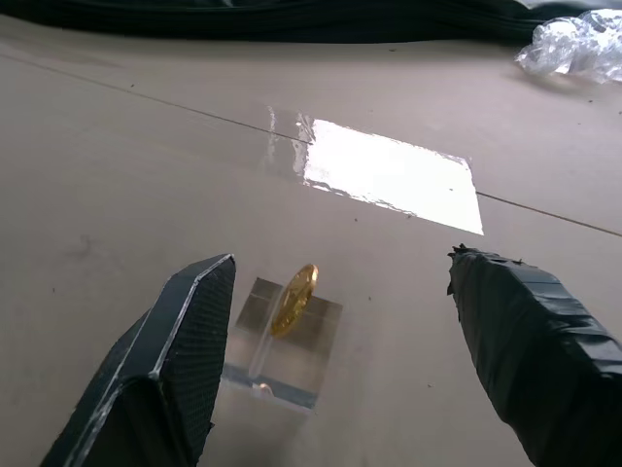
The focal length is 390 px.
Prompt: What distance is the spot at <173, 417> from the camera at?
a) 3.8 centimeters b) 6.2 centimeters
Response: b) 6.2 centimeters

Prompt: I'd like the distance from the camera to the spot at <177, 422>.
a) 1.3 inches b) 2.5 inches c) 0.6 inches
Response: b) 2.5 inches

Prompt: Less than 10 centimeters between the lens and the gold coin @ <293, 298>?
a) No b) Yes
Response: a) No

